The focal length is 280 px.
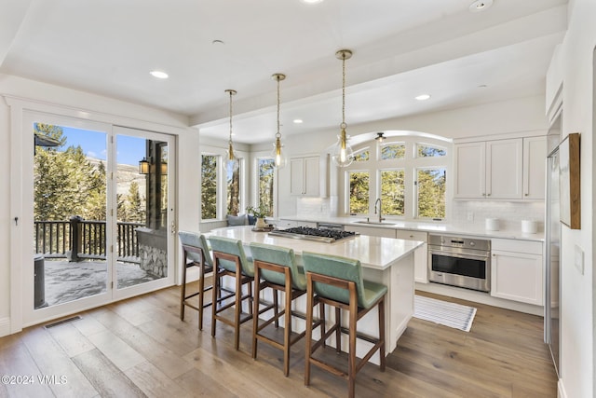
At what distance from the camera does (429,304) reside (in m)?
3.68

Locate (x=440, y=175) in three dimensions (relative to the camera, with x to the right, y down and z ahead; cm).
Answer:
(238, -39, 471)

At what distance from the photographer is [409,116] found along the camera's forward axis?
444 centimetres

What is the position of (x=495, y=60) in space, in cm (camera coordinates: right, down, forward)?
(176, -123, 251)

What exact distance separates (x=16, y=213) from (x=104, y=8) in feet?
8.10

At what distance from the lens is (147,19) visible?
200 centimetres

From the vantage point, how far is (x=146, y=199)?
4.14m

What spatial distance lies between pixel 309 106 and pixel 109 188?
2.90 metres

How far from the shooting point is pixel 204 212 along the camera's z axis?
6336mm

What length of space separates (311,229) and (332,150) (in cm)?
258

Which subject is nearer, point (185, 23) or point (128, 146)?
point (185, 23)

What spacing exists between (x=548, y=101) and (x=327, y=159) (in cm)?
350

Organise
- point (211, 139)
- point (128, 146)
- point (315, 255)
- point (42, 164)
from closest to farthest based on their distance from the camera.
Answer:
1. point (315, 255)
2. point (42, 164)
3. point (128, 146)
4. point (211, 139)

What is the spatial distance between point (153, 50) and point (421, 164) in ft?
13.7

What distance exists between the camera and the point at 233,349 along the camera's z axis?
2.62 metres

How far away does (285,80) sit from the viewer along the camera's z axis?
3.07 m

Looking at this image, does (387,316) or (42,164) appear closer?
(387,316)

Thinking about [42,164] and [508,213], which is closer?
[42,164]

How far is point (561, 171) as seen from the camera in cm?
187

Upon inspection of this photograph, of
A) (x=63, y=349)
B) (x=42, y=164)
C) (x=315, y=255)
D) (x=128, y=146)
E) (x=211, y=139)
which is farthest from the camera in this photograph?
(x=211, y=139)

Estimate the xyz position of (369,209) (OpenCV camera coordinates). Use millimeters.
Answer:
(1364, 196, 5414)

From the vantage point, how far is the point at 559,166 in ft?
6.53

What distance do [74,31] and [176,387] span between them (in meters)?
2.79
